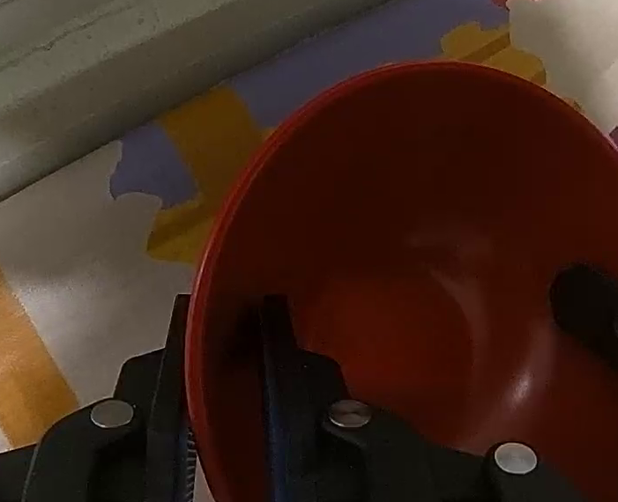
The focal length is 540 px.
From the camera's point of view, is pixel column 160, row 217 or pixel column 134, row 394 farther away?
pixel column 160, row 217
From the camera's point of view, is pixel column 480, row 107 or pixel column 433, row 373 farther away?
pixel column 433, row 373
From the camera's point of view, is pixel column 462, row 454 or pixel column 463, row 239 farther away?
pixel column 463, row 239
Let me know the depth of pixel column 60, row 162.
14.7 centimetres
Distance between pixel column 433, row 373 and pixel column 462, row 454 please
7.4 centimetres
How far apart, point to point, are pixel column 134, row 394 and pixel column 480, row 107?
10.4 centimetres
